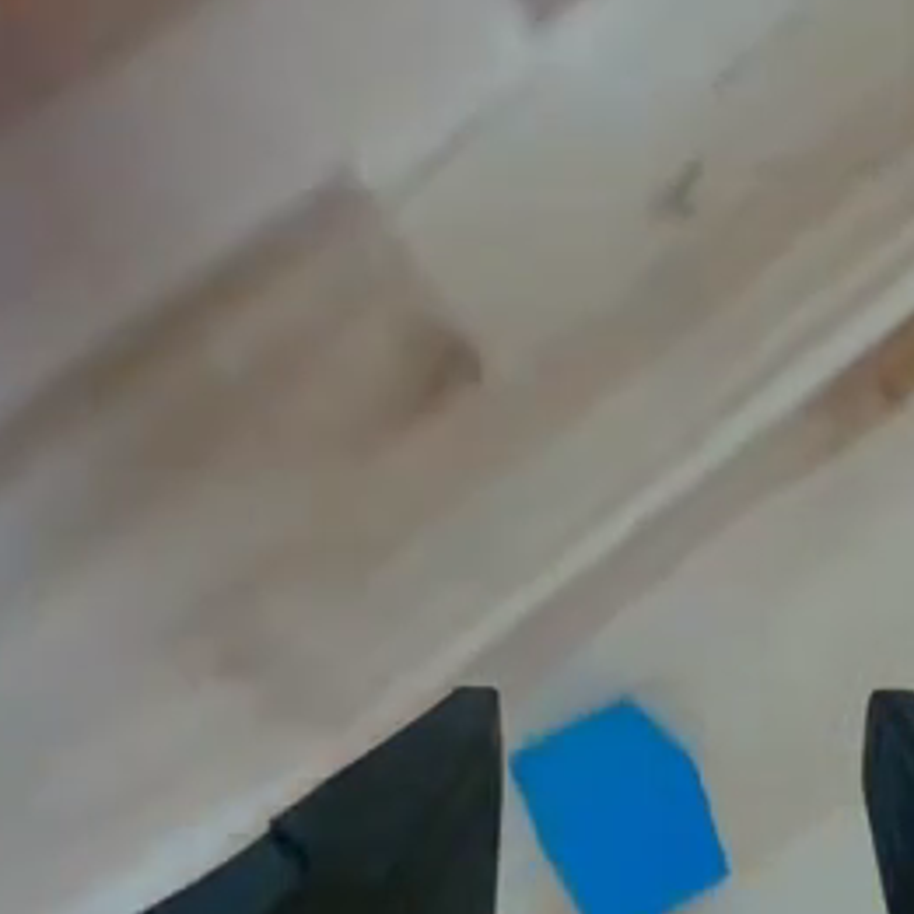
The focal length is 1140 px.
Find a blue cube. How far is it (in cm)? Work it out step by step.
Location: (621, 824)
Edges: (574, 718), (671, 912)
Apparent size = sqrt((671 - 574)^2 + (912 - 718)^2) = 217 px
Real size ≈ 4.6 cm
Distance = focal length * real size / apparent size = 1140 * 4.6 / 217 = 24.2 cm
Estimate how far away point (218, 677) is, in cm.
21.9
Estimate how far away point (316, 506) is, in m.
0.216
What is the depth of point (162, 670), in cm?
21.5
